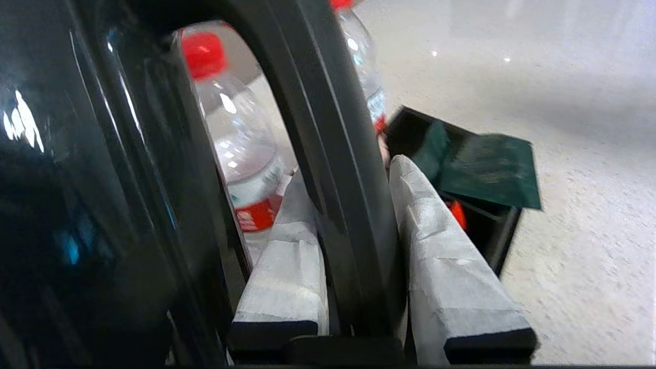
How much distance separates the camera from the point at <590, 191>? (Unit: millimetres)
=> Measured from the camera, the point at <590, 191> is 331 millimetres away.
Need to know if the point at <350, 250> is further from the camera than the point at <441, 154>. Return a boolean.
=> False
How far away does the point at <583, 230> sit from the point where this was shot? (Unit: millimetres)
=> The distance from the camera to the point at <583, 230> is 303 millimetres.
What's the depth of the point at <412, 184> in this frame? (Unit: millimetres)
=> In camera coordinates, the point at <412, 184> has a depth of 104 millimetres.
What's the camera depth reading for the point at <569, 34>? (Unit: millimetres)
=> Measured from the camera, the point at <569, 34> is 552 millimetres away.
